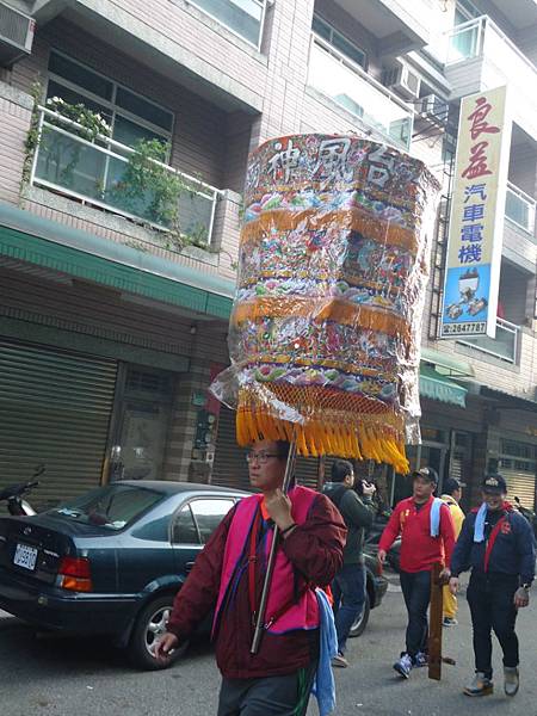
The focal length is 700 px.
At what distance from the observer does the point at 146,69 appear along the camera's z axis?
38.1ft

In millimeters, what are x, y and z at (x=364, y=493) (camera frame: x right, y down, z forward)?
(947, 1336, 6938)

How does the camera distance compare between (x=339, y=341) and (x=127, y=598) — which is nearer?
(x=339, y=341)

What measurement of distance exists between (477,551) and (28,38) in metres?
8.25

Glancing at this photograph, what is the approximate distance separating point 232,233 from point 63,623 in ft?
25.8

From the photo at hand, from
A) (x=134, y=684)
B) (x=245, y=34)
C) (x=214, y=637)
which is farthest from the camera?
(x=245, y=34)

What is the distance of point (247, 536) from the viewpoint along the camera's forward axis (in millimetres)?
2982

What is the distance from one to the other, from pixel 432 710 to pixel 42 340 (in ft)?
22.1

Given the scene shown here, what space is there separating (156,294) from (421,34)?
35.7 ft

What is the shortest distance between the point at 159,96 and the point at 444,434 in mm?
10572

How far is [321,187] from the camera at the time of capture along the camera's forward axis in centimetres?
337

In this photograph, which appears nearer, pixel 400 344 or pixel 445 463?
pixel 400 344

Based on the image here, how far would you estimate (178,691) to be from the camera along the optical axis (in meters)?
5.01

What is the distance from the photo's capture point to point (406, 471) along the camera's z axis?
335 centimetres

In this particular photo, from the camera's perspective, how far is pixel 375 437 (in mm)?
3299

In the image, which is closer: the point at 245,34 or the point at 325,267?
the point at 325,267

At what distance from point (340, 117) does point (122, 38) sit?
15.7 feet

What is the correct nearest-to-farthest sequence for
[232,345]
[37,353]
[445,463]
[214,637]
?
[214,637] < [232,345] < [37,353] < [445,463]

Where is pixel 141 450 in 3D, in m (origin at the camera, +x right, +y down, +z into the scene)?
(-2.01, 1.46, 11.12)

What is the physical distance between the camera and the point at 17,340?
9.46 meters

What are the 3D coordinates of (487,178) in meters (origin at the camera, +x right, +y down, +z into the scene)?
(4.58, -3.76, 14.71)

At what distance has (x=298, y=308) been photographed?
3246 millimetres

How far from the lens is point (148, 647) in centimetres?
536
